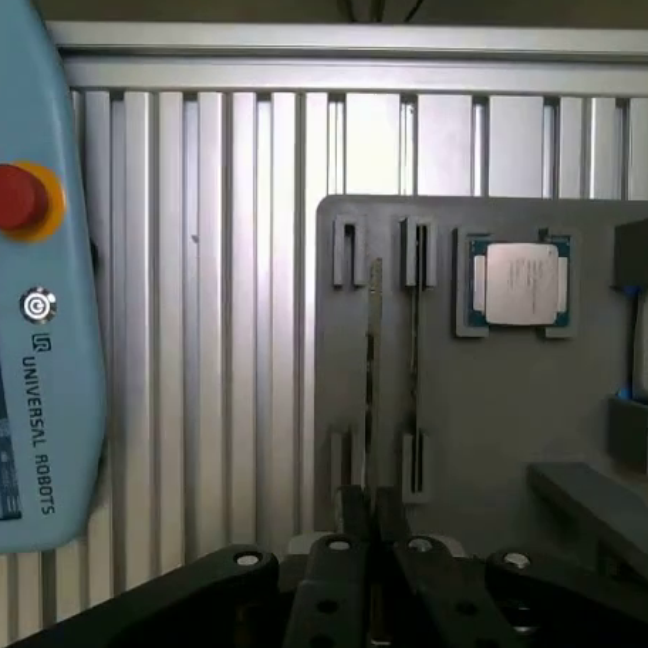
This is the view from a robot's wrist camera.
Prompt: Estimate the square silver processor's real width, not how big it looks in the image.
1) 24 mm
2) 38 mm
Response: 2

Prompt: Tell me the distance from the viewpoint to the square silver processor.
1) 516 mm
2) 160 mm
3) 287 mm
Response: 3

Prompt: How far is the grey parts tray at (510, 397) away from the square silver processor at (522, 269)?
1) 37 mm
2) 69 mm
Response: 2

